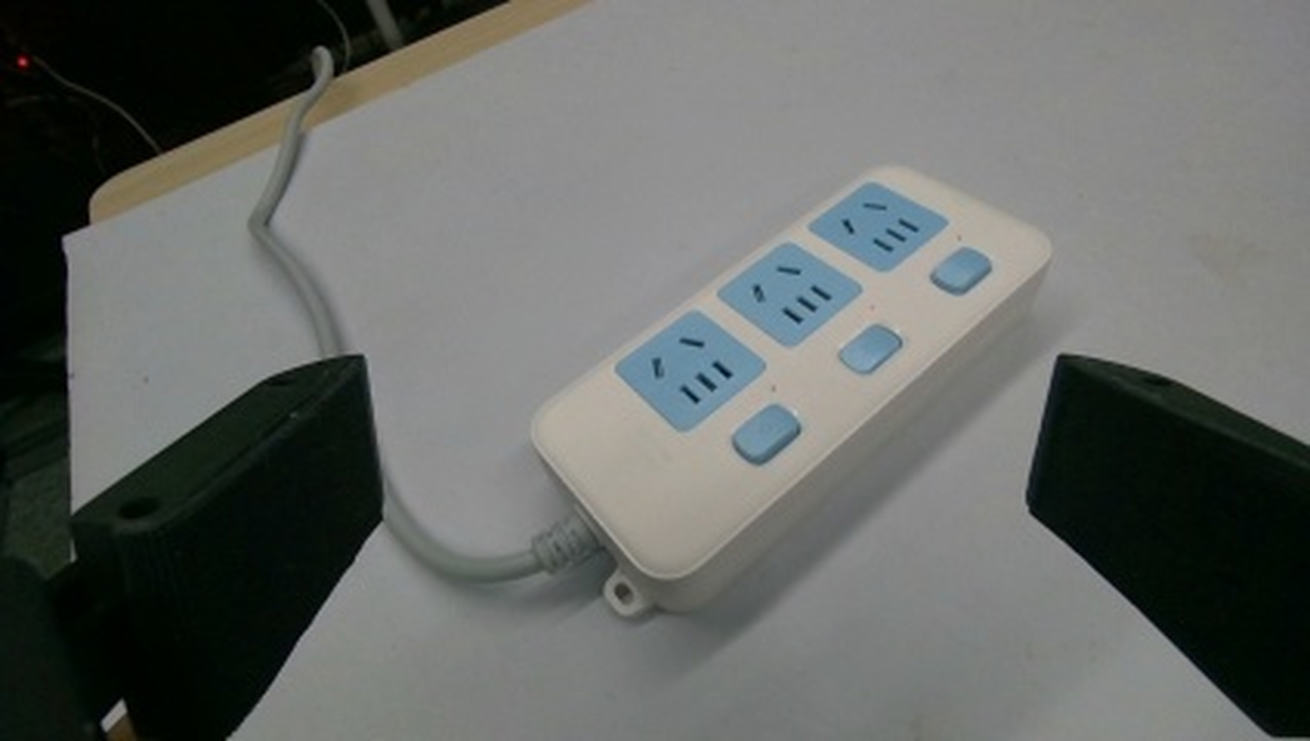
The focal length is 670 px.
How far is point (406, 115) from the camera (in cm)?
37.7
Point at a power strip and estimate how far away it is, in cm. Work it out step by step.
Location: (804, 372)
Edges: (721, 279), (860, 464)
Apparent size = sqrt((860 - 721)**2 + (464 - 279)**2) = 231 px
Actual size ~ 7.3 cm
Distance from the camera = focal length * actual size / apparent size = 670 * 7.3 / 231 = 21.2 cm
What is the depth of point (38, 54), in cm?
133.6
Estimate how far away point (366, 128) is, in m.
0.376
